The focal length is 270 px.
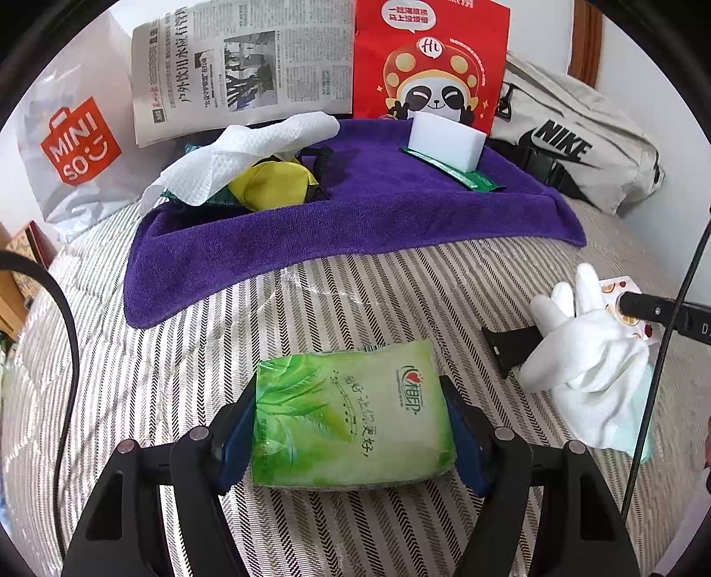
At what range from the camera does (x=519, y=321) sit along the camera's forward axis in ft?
0.485

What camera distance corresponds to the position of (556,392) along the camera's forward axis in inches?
4.60

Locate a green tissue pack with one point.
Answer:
(351,413)

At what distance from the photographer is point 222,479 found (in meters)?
0.060

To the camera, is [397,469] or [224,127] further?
[224,127]

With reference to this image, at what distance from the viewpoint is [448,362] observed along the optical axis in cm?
13.1

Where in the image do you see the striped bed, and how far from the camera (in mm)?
(400, 275), 165 mm

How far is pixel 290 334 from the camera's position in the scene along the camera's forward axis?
14.0 centimetres

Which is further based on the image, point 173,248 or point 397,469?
point 173,248

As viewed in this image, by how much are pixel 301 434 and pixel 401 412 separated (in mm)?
35

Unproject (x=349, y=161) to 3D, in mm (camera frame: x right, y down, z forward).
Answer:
(-2, -156, 261)

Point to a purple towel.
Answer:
[356, 209]

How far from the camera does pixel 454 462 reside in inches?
3.06

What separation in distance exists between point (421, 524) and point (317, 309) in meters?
0.121

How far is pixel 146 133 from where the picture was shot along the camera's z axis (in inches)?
6.69

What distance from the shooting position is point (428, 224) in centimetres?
17.2

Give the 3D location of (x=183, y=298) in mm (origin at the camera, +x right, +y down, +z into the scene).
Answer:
(-104, -6, 146)

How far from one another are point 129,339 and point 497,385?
220 millimetres

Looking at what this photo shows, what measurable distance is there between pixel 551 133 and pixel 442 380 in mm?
426

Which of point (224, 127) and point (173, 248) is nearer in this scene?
point (173, 248)
